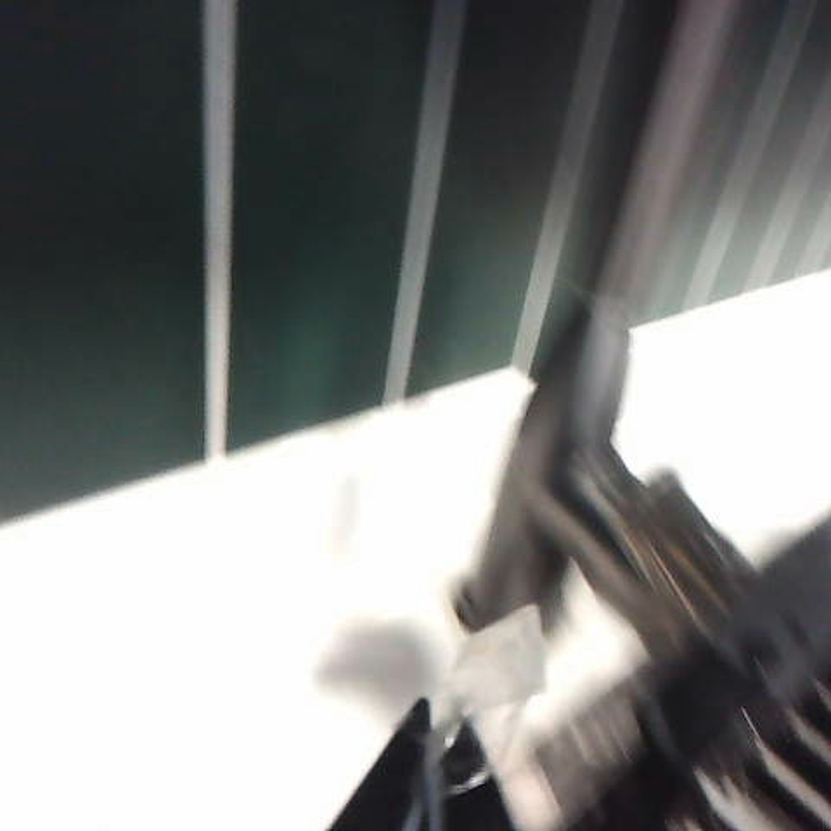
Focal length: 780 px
Q: How close are the fingertips to the lever at pixel (542, 483), distance-wise (centimeters)? Just the number.
A: 17.6
